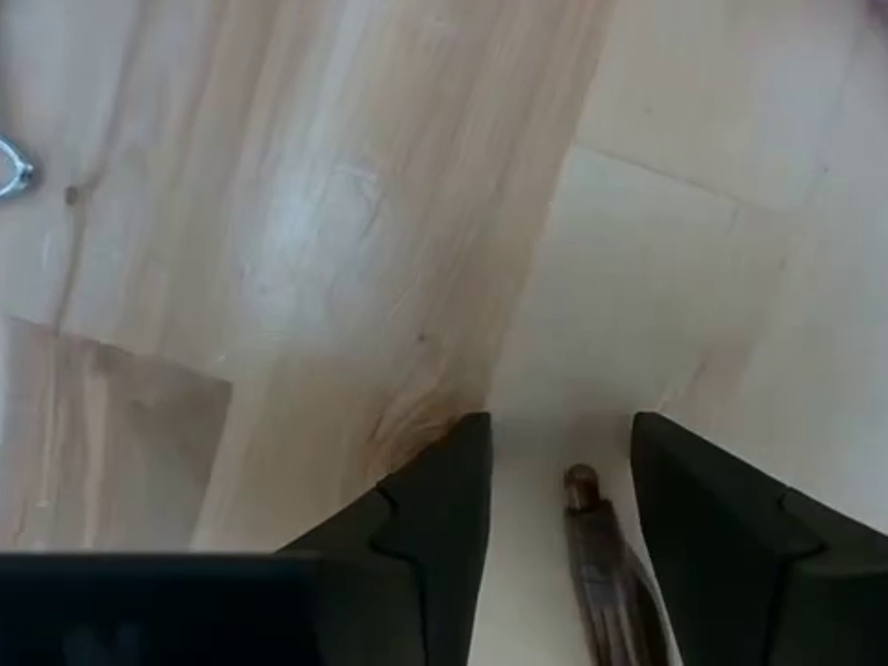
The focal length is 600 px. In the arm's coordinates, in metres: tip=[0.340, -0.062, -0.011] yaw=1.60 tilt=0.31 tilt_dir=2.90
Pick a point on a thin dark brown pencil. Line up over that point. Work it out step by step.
Thin dark brown pencil: at (600, 565)
Spot straight below the gripper: (566, 442)
Error right in the image ≈ 0.005 m
Error up in the image ≈ -0.022 m
Image right, in the arm's axes = (cos(yaw), sin(yaw)) = (cos(1.60), sin(1.60)) = (-0.029, 1.000)
Image up, in the arm's axes = (-sin(yaw), cos(yaw)) = (-1.000, -0.029)
Move = error right · image right + error up · image up = 0.005 · (-0.029, 1.000) + (-0.022) · (-1.000, -0.029) = (0.022, 0.006) m
Goal = tip + move = (0.340, -0.062) + (0.022, 0.006) = (0.362, -0.056) m
Length of the move = √(0.022² + 0.006²) = 0.023 m
Lined up before the move (within 0.02 m)? 0.023 ≥ 0.02, so no
